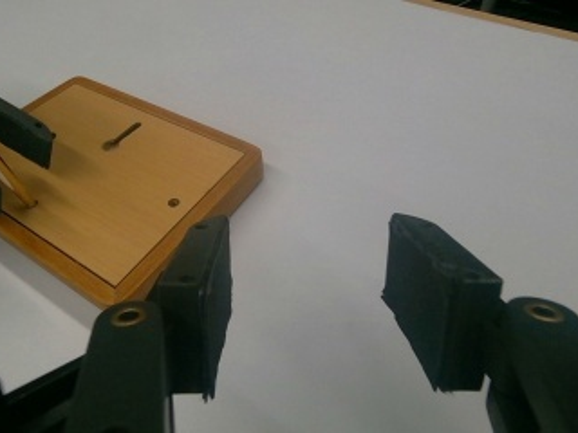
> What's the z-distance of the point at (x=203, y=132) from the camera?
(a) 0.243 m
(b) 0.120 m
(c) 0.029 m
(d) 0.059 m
a
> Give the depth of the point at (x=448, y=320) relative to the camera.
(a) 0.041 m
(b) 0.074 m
b
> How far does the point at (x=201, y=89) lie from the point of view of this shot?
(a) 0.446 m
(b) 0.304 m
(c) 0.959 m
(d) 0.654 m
b
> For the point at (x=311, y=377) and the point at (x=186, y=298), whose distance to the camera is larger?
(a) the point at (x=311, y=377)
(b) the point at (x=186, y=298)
a
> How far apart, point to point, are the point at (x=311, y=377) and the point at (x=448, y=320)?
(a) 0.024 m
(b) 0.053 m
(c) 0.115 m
c
